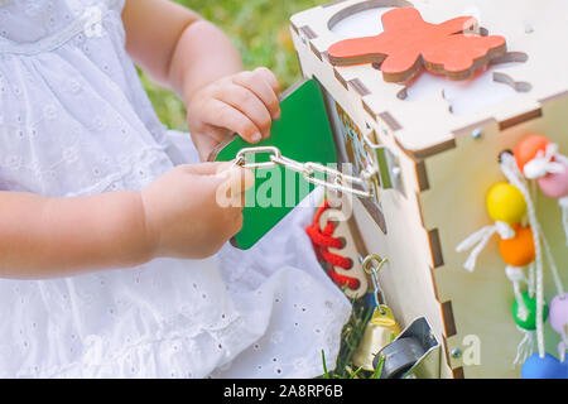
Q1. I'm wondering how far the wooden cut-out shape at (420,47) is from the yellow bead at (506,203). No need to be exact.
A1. Approximately 12 centimeters.

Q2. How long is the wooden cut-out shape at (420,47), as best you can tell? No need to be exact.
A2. Approximately 11 centimeters.

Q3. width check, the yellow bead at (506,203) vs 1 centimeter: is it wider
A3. Yes.

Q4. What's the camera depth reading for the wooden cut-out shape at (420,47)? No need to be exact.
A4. Approximately 68 centimeters.

